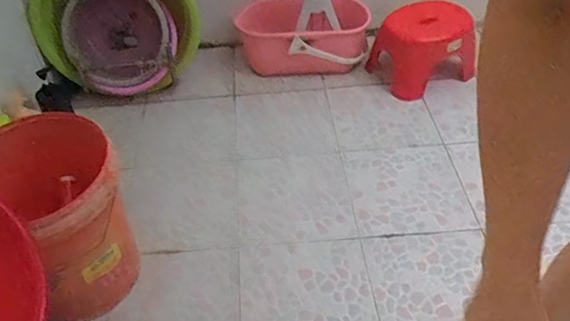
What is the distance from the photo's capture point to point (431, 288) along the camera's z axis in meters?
1.157

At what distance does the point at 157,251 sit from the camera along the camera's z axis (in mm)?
1209

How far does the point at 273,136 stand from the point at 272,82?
0.224 m

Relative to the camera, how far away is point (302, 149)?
1528 mm

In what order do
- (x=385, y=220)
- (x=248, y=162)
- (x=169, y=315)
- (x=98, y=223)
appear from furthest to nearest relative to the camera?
(x=248, y=162) → (x=385, y=220) → (x=169, y=315) → (x=98, y=223)

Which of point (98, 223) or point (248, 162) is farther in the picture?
point (248, 162)

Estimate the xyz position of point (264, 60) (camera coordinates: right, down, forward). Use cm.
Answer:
(-6.6, -32.8, 164.9)

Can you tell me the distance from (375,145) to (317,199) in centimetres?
24.5

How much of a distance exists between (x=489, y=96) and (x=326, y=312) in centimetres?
82.2

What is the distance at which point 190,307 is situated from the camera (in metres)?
1.126

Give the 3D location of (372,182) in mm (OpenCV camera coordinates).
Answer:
(233, 59, 1375)

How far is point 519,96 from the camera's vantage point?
15.09 inches

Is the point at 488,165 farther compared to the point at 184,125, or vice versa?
the point at 184,125

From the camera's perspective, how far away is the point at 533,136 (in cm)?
38.8

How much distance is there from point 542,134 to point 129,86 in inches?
53.80

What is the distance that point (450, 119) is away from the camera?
154.2 cm

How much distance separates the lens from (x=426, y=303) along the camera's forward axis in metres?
1.128

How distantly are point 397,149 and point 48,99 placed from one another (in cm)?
98.4

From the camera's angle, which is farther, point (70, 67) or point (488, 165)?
point (70, 67)

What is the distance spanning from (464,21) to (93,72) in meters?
1.152

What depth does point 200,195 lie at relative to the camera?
1.354 m

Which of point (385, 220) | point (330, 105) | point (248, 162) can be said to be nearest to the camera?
point (385, 220)

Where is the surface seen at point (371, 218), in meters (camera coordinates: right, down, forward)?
(0.217, 0.146, 1.294)
